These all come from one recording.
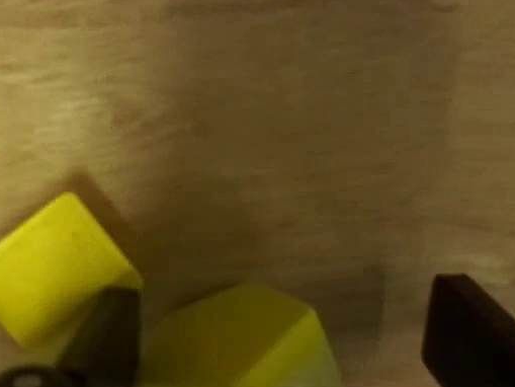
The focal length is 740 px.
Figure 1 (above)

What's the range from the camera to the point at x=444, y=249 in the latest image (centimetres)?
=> ~17.7 cm.
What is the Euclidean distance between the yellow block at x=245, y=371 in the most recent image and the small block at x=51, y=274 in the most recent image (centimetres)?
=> ~4.7 cm.
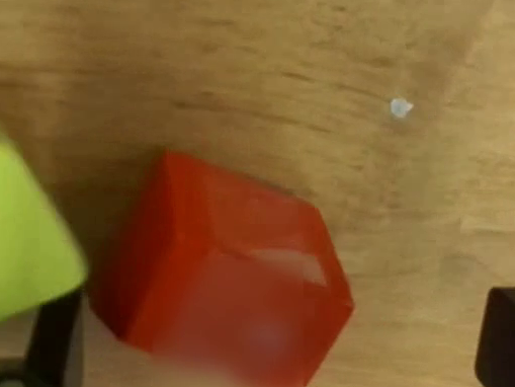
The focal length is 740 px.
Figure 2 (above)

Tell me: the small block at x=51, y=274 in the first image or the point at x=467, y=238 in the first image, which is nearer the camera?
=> The small block at x=51, y=274 in the first image.
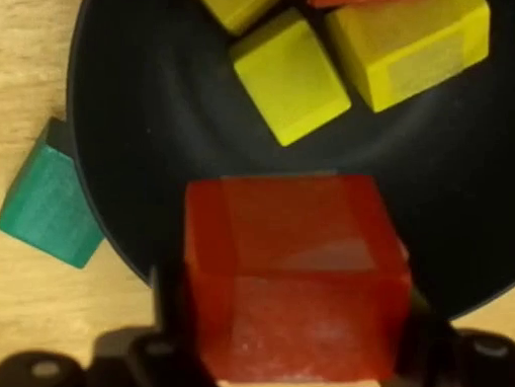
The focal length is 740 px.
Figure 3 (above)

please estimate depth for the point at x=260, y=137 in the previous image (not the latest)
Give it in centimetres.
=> ~16.1 cm.
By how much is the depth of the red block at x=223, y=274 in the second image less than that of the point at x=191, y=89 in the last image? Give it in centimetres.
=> 14.4 cm.
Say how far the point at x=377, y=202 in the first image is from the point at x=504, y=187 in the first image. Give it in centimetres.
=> ~2.8 cm.
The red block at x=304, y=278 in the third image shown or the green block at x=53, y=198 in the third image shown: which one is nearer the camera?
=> The red block.
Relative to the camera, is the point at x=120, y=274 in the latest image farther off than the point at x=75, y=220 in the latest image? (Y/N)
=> Y.
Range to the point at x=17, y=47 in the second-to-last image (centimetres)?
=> ~13.8 cm.
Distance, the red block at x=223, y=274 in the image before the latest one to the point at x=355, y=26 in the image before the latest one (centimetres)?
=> ~6.1 cm.
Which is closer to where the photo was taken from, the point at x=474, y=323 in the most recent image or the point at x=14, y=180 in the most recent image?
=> The point at x=14, y=180 in the most recent image.
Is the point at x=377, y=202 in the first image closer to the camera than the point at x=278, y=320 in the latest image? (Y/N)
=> N.
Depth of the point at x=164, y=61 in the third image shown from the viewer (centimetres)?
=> ~26.8 cm.
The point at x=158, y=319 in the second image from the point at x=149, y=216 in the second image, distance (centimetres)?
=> ~2.2 cm.
